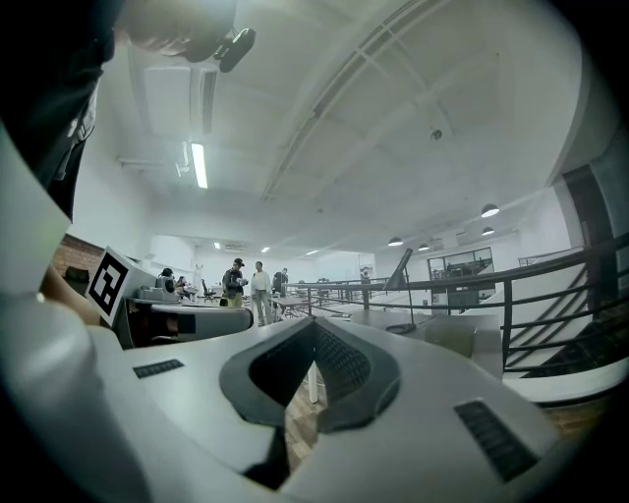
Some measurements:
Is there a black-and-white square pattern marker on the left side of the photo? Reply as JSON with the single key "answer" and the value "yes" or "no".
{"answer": "yes"}

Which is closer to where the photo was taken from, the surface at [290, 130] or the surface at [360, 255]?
the surface at [290, 130]

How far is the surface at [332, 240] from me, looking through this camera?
roughly 5.02 metres

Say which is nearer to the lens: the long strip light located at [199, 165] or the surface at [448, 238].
the long strip light located at [199, 165]

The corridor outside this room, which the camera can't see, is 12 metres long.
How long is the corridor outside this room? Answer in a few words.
12 metres

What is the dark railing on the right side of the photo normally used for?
Stopping people from falling

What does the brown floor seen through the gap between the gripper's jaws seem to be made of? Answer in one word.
Wood

